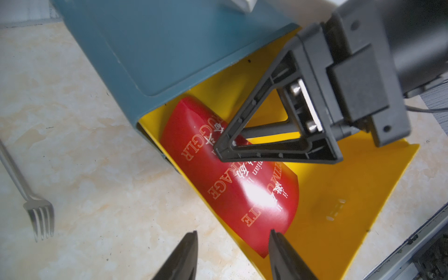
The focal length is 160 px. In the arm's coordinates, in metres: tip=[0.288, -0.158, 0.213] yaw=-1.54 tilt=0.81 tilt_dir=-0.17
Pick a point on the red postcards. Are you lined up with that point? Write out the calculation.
Red postcards: at (218, 189)
Going straight down, the gripper lands at: (207, 214)
Error right in the picture ≈ -0.003 m
Error up in the picture ≈ 0.029 m
Picture right, in the arm's axes = (cos(yaw), sin(yaw)) = (cos(-1.54), sin(-1.54)) = (0.031, -1.000)
Picture up, in the arm's axes = (-sin(yaw), cos(yaw)) = (1.000, 0.031)
Move = error right · picture right + error up · picture up = -0.003 · (0.031, -1.000) + 0.029 · (1.000, 0.031) = (0.029, 0.004) m
Goal = tip + move = (0.288, -0.158) + (0.029, 0.004) = (0.317, -0.154) m
Distance to move = √(0.029² + 0.004²) = 0.029 m
Lined up (within 0.02 m)? 0.029 ≥ 0.02, so no
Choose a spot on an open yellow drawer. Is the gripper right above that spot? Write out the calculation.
Open yellow drawer: at (363, 193)
Going straight down, the gripper lands at: (207, 214)
Error right in the picture ≈ 0.132 m
Error up in the picture ≈ 0.027 m
Picture right, in the arm's axes = (cos(yaw), sin(yaw)) = (cos(-1.54), sin(-1.54)) = (0.031, -1.000)
Picture up, in the arm's axes = (-sin(yaw), cos(yaw)) = (1.000, 0.031)
Move = error right · picture right + error up · picture up = 0.132 · (0.031, -1.000) + 0.027 · (1.000, 0.031) = (0.031, -0.131) m
Goal = tip + move = (0.288, -0.158) + (0.031, -0.131) = (0.319, -0.289) m
Distance to move = √(0.031² + (-0.131)²) = 0.135 m
Lined up (within 0.02 m)? 0.135 ≥ 0.02, so no
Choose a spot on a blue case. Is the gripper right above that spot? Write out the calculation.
Blue case: at (181, 48)
Going straight down, the gripper lands at: (207, 214)
Error right in the picture ≈ -0.037 m
Error up in the picture ≈ 0.111 m
Picture right, in the arm's axes = (cos(yaw), sin(yaw)) = (cos(-1.54), sin(-1.54)) = (0.031, -1.000)
Picture up, in the arm's axes = (-sin(yaw), cos(yaw)) = (1.000, 0.031)
Move = error right · picture right + error up · picture up = -0.037 · (0.031, -1.000) + 0.111 · (1.000, 0.031) = (0.110, 0.040) m
Goal = tip + move = (0.288, -0.158) + (0.110, 0.040) = (0.398, -0.118) m
Distance to move = √(0.110² + 0.040²) = 0.117 m
Lined up (within 0.02 m)? 0.117 ≥ 0.02, so no
